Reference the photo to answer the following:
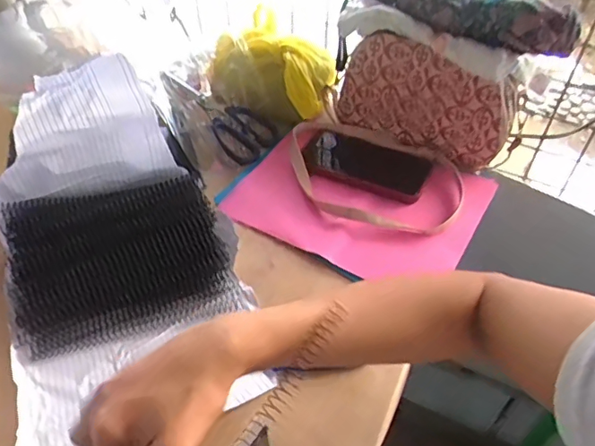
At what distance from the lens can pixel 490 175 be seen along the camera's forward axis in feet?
2.30

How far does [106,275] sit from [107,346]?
84mm

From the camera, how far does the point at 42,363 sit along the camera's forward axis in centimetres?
50.8

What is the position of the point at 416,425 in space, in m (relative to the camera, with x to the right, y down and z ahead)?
(0.296, 0.505, 1.315)

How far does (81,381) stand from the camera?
49.5cm

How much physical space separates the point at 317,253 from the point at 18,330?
0.33 metres

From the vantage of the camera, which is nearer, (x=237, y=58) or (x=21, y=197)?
(x=21, y=197)

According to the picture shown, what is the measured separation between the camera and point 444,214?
66.2 cm

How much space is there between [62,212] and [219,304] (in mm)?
218

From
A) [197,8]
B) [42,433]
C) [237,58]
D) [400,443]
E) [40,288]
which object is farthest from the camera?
[400,443]

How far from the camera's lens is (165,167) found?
61.0 centimetres

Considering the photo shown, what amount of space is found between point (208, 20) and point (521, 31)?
488mm

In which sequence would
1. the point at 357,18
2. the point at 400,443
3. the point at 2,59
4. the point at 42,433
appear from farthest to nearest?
1. the point at 400,443
2. the point at 2,59
3. the point at 357,18
4. the point at 42,433

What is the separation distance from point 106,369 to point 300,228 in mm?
265

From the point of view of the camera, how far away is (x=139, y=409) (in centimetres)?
30.6

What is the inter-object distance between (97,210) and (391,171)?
15.92 inches

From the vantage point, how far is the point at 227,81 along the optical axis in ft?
2.49

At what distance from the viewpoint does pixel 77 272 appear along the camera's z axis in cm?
57.0

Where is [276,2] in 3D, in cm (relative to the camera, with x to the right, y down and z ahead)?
(-3.0, -31.2, 74.6)

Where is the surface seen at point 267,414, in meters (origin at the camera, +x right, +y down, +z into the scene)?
(-0.027, 0.169, 0.467)

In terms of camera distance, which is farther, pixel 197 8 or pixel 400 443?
pixel 400 443

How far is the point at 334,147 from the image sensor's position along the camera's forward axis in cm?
80.0

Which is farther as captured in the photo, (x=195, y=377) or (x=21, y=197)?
(x=21, y=197)
